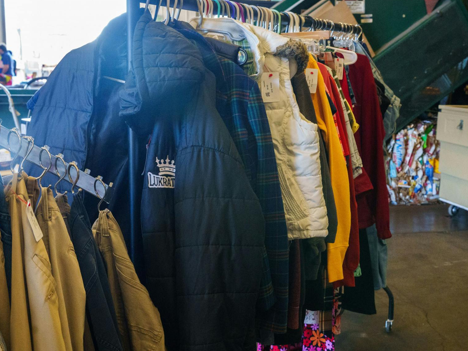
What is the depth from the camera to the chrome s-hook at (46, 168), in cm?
97.9
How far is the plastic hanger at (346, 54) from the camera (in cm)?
197.5
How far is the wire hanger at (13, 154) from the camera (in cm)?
95.4
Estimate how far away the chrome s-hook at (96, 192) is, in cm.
102.6
